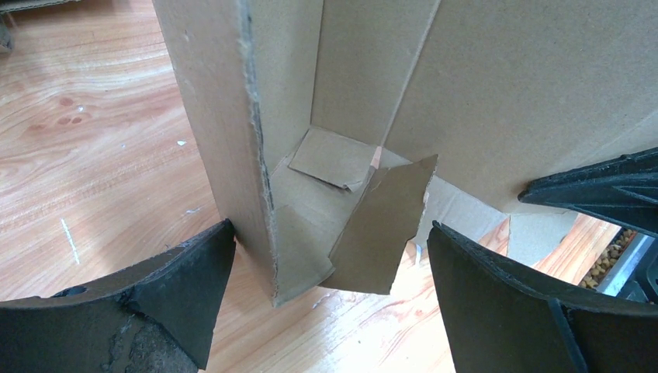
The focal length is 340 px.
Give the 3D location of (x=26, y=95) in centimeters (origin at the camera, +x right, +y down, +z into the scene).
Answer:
(-15.5, -4.7, 16.7)

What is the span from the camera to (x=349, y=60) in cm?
15.5

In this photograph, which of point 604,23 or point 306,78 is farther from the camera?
point 306,78

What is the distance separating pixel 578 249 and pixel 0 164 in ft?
1.306

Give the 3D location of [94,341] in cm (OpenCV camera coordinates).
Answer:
(-4.4, 2.8, 6.1)

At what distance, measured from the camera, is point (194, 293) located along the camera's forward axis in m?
0.105

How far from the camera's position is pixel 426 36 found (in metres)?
0.130

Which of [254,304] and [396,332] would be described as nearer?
[254,304]

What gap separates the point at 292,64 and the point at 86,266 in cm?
13.5

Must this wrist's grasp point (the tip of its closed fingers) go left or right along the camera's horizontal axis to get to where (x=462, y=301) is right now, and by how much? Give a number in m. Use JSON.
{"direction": "right", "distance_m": 0.043}

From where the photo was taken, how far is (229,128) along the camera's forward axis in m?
0.078

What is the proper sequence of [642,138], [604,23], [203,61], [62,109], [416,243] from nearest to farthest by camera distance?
[203,61]
[604,23]
[642,138]
[62,109]
[416,243]

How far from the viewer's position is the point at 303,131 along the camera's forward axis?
0.669ft

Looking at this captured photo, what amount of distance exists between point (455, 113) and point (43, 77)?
209 millimetres

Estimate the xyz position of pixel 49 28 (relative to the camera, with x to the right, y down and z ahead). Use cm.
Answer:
(-15.5, -8.7, 18.0)

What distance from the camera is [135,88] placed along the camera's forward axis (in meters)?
0.188

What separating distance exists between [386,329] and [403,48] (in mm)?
158

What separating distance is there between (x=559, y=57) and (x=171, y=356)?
0.160 metres

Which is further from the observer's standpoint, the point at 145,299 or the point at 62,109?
the point at 62,109

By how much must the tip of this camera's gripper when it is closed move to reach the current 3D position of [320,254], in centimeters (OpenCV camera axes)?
(-0.7, 1.9, 4.2)

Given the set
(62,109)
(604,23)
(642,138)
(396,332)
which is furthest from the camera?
(396,332)

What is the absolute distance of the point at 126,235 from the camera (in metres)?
0.167

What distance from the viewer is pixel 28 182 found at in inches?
6.21

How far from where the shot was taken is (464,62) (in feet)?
0.433

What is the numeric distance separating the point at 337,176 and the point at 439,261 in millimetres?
88

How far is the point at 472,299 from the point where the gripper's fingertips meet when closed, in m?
0.066

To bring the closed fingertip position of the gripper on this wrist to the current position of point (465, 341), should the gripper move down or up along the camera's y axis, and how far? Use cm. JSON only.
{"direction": "down", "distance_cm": 3.1}
